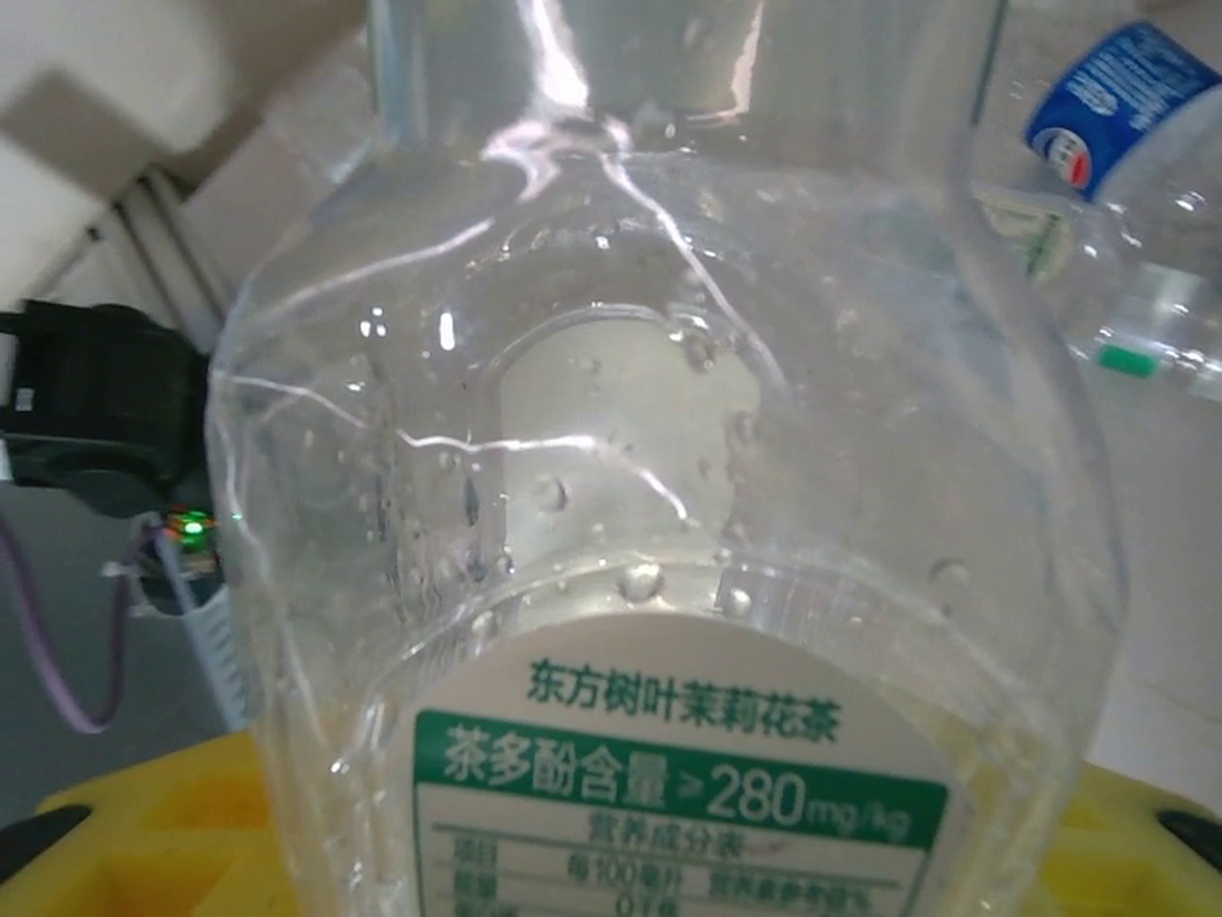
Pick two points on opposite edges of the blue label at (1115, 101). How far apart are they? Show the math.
Physical size ≈ 3.8 cm
Endpoints: (1081, 63), (1146, 135)
Size in the image = √((1146 − 1081)² + (135 − 63)²) = 97 px
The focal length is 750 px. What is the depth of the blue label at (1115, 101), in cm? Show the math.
Depth = focal length × physical size ÷ size in the image = 750 × 3.8 ÷ 97 = 29.4 cm
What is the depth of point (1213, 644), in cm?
26.7
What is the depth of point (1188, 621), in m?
0.27
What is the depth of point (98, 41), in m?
0.52
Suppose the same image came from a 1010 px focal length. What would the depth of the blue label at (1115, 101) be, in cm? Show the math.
Depth = focal length × physical size ÷ size in the image = 1010 × 3.8 ÷ 97 = 39.6 cm
